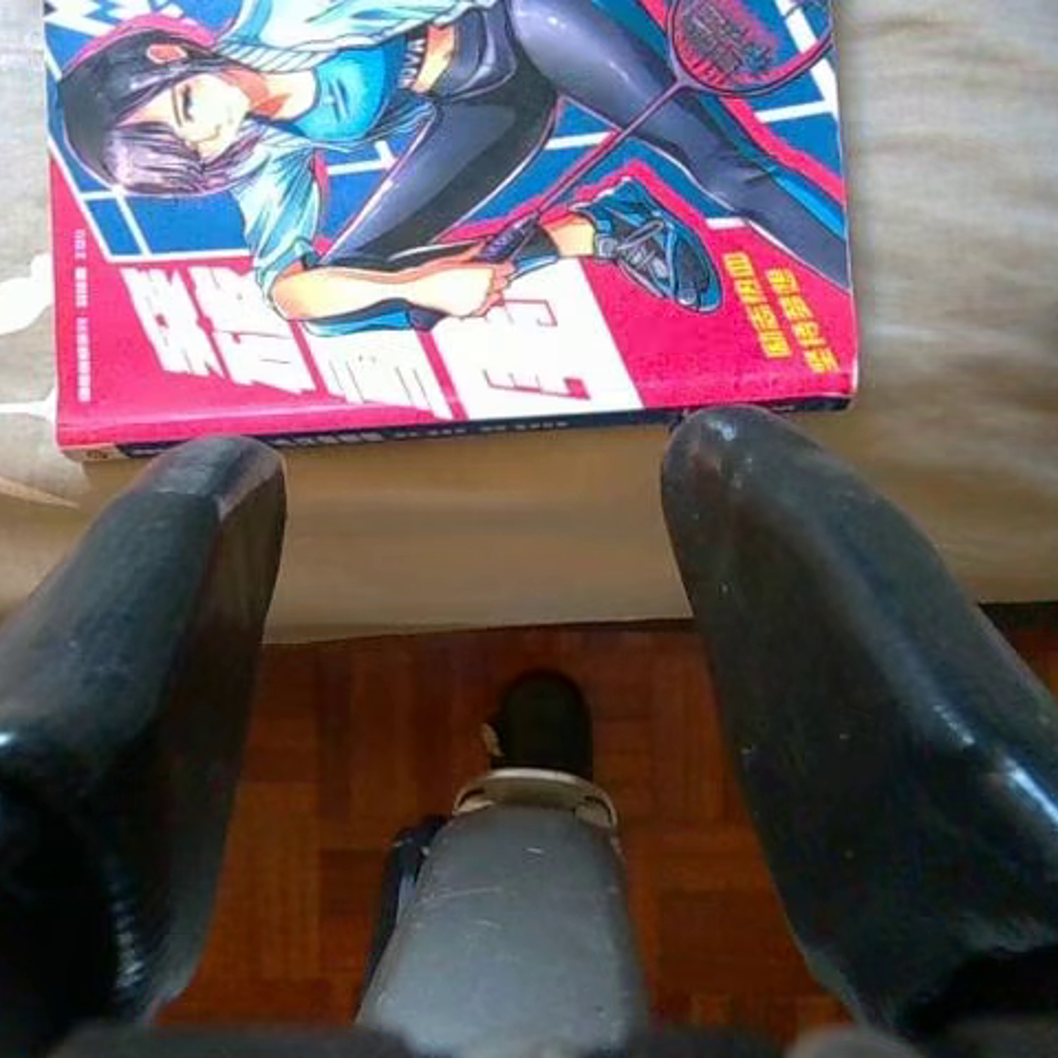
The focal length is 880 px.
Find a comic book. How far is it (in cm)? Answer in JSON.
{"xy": [351, 221], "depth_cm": 23.4}
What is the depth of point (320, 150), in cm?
23.6
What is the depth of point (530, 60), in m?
0.229
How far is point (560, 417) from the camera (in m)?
0.227
